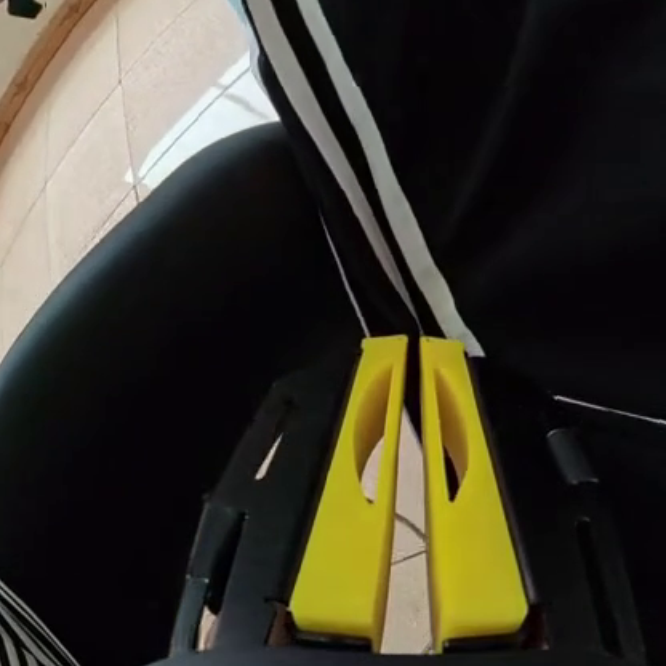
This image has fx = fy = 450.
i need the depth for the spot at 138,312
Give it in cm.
25.7 cm
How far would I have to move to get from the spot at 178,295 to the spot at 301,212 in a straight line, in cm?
8.6 cm
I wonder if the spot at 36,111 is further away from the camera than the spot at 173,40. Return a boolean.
true
